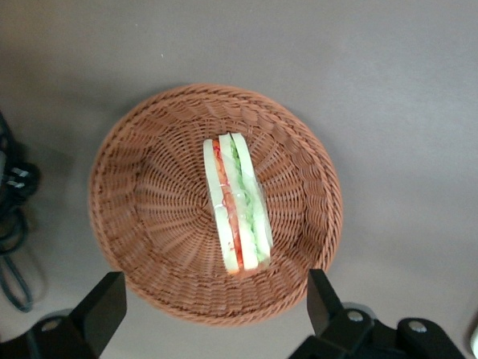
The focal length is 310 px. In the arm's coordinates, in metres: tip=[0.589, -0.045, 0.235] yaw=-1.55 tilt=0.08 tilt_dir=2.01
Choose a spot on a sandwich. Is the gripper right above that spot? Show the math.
Sandwich: at (236, 214)
Going straight down, the gripper lands at: (258, 188)
Gap right in the image ≈ -0.020 m
Gap up in the image ≈ -0.018 m
Image right, in the arm's axes = (cos(yaw), sin(yaw)) = (cos(-1.55), sin(-1.55)) = (0.021, -1.000)
Image up, in the arm's axes = (-sin(yaw), cos(yaw)) = (1.000, 0.021)
Move = gap right * image right + gap up * image up = -0.020 * (0.021, -1.000) + (-0.018) * (1.000, 0.021) = (-0.018, 0.020) m
Goal = tip + move = (0.589, -0.045) + (-0.018, 0.020) = (0.571, -0.025) m
Distance to move = sqrt((-0.018)^2 + 0.020^2) = 0.027 m
Lined up (within 0.02 m)? 0.027 >= 0.02, so no
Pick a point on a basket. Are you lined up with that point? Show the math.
Basket: at (152, 206)
Going straight down, the gripper lands at: (258, 188)
Gap right in the image ≈ -0.142 m
Gap up in the image ≈ -0.040 m
Image right, in the arm's axes = (cos(yaw), sin(yaw)) = (cos(-1.55), sin(-1.55)) = (0.021, -1.000)
Image up, in the arm's axes = (-sin(yaw), cos(yaw)) = (1.000, 0.021)
Move = gap right * image right + gap up * image up = -0.142 * (0.021, -1.000) + (-0.040) * (1.000, 0.021) = (-0.043, 0.141) m
Goal = tip + move = (0.589, -0.045) + (-0.043, 0.141) = (0.546, 0.096) m
Distance to move = sqrt((-0.043)^2 + 0.141^2) = 0.147 m
Lined up (within 0.02 m)? 0.147 >= 0.02, so no
